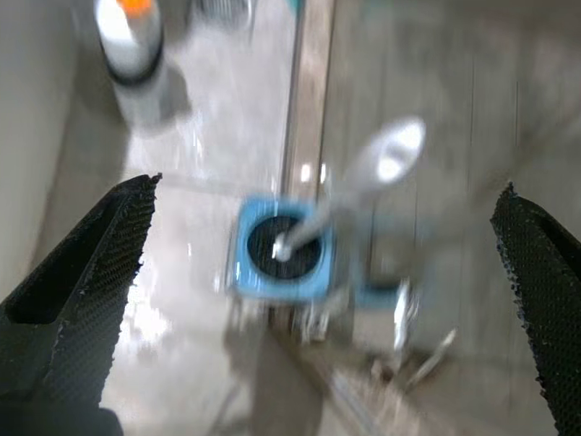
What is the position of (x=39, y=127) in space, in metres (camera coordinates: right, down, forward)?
(-0.302, -0.109, 0.551)

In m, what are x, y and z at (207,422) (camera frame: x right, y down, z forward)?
(-0.108, 0.263, 0.593)

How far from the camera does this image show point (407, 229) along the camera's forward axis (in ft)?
2.253

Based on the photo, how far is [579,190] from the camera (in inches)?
30.40

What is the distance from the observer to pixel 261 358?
621mm

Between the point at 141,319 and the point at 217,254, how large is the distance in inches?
5.11

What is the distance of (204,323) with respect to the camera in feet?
2.017

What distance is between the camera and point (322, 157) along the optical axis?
65.8 centimetres

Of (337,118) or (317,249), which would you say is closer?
(317,249)

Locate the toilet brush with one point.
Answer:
[353, 186]

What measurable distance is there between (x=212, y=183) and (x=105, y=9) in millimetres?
284

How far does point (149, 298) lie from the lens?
60.9cm

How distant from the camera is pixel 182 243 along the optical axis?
631 mm

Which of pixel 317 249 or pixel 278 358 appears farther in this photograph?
pixel 278 358

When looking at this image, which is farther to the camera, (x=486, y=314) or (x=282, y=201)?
(x=486, y=314)

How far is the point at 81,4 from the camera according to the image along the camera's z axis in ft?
2.187

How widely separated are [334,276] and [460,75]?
1.519 ft

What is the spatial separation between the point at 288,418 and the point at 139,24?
19.69 inches

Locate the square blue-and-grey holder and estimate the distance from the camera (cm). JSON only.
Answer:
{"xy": [285, 258], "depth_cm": 48.4}
